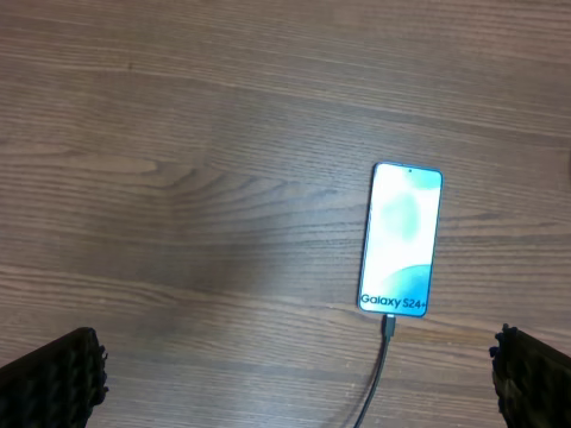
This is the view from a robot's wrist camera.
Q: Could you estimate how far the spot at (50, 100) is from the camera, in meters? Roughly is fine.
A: 0.38 meters.
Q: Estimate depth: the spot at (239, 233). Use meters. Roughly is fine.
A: 0.40 meters.
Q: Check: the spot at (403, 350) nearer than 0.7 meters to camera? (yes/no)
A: Yes.
